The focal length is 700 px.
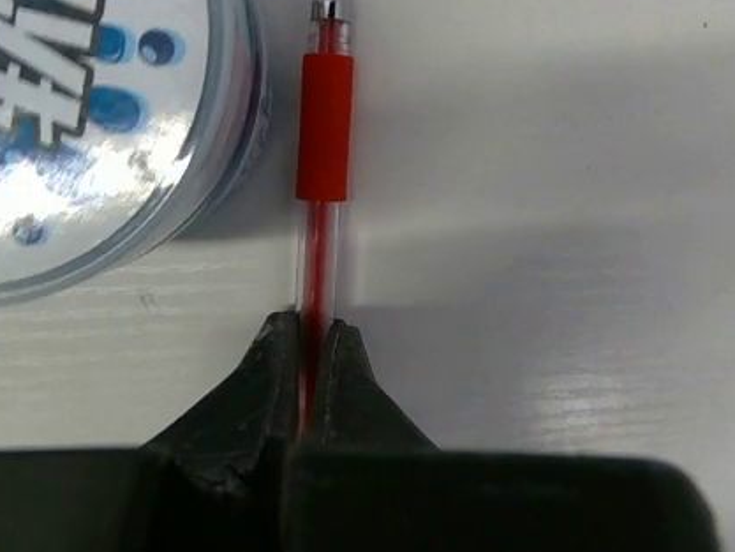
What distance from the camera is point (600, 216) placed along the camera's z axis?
0.15 metres

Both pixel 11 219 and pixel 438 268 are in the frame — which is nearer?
pixel 11 219

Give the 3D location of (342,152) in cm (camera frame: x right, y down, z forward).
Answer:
(-0.5, -2.5, 13.9)

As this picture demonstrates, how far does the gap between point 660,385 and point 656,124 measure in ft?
0.19

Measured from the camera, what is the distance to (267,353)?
0.12 m

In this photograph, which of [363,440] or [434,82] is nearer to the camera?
[363,440]

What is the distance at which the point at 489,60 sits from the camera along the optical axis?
144 mm

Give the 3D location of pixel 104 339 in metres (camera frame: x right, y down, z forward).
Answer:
(-0.057, 0.014, 0.149)

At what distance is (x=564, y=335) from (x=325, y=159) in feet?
0.22

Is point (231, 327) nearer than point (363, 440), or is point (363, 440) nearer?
point (363, 440)

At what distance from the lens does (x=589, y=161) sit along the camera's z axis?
14.9cm

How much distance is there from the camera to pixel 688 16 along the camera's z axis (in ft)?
0.48

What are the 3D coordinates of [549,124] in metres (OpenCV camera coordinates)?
(0.038, -0.032, 0.147)

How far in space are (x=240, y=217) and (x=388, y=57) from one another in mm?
46

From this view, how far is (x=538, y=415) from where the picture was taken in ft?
0.52

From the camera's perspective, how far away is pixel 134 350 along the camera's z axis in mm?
150

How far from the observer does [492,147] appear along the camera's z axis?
14.7 cm

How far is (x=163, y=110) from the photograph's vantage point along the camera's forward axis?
7.6cm

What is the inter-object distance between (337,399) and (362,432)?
12mm

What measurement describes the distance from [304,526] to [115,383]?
0.13 metres

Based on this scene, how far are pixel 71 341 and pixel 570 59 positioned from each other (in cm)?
12.3
